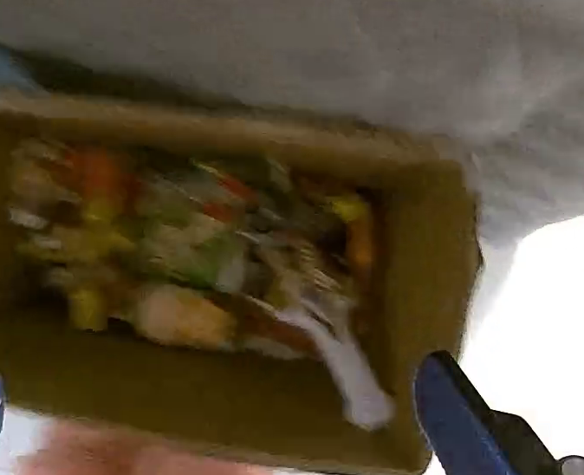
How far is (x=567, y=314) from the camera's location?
65.4cm

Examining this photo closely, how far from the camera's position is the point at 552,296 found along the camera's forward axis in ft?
2.144

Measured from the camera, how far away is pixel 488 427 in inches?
3.38

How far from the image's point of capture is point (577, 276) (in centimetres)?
65.6

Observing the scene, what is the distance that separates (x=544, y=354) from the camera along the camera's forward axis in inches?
25.66

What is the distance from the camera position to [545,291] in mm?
653
